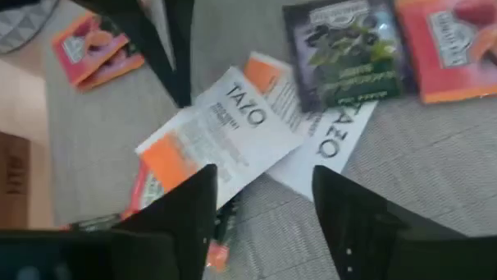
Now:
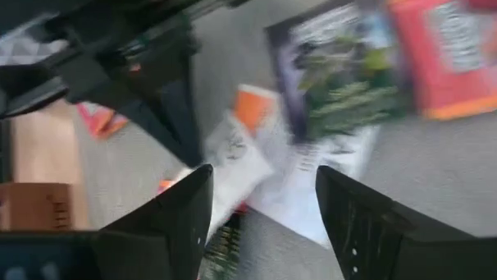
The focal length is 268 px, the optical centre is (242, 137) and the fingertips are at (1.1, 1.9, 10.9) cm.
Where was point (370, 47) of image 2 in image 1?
[376, 37]
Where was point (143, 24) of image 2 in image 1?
out of view
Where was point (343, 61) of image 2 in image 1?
[351, 45]
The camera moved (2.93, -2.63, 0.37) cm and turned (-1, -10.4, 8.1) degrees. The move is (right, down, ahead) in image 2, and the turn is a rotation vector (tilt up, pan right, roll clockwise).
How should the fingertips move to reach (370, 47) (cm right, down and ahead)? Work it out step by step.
Match in image 1: (376, 37)
Lens distortion: small
Corrected for the turn = (376, 37) rotated by (1, 10.4, -8.1) degrees = (426, -4)
Disparity in x = 426 − 370 = 56 px
Pixels from centre = 426 − 242 = 184 px
Depth = (focal length × move right − pixels from centre × move ahead) ÷ disparity = (268 × 2.93 − 184 × 0.37) ÷ 56 = (785.24 − 68.08) ÷ 56 = 717.16 ÷ 56 = 12.8 cm
Right of the camera = (x − centre x) × depth ÷ focal length = (370 − 242) × 12.8 ÷ 268 = 6.1 cm
Down from the camera = (y − centre y) × depth ÷ focal length = (47 − 137) × 12.8 ÷ 268 = -4.3 cm
Offset = (right, down, depth) − fingertips = (6.1, -4.3, 12.8) − (1.1, 1.9, 10.9) = (5.0, -6.2, 1.9) cm
Is that point where the fingertips would close? no
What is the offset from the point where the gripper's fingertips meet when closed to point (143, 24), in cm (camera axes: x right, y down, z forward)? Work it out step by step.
Match in image 1: out of view, so can't triangulate
Depth by eye ≈ 13.2 cm
Right of the camera = (x − centre x) × depth ÷ focal length = (143 − 242) × 13.2 ÷ 268 = -4.9 cm
Down from the camera = (y − centre y) × depth ÷ focal length = (24 − 137) × 13.2 ÷ 268 = -5.6 cm
Offset = (right, down, depth) − fingertips = (-4.9, -5.6, 13.2) − (1.1, 1.9, 10.9) = (-6.0, -7.5, 2.3) cm
Is that point where the fingertips would close? no
